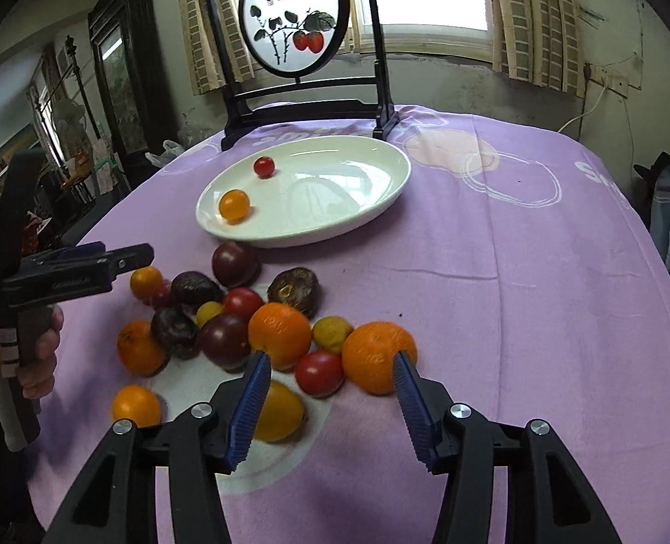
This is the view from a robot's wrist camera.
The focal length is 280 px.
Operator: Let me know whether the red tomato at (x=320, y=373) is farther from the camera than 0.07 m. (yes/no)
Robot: yes
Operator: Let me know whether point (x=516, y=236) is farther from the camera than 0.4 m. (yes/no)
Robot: no
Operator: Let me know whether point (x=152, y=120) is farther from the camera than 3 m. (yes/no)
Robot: no
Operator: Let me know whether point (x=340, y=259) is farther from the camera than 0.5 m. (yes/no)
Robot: no
